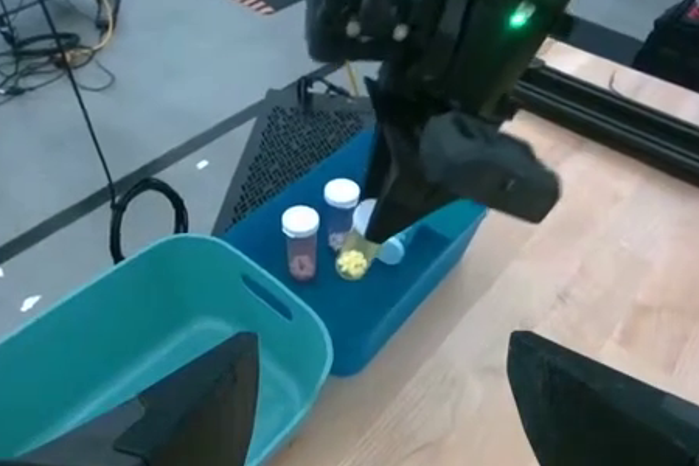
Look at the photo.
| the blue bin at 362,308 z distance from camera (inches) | 15.4 |
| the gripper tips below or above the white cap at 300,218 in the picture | below |
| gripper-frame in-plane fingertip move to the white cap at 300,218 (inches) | left by 1.6, then down by 1.3 |
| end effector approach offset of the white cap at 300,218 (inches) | 10.0 |
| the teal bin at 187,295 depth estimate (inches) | 14.0 |
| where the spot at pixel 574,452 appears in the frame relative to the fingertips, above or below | below |
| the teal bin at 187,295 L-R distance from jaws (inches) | left by 4.7 |
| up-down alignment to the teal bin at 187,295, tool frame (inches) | down by 3.3 |
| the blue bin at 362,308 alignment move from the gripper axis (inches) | right by 0.2, then down by 4.2 |
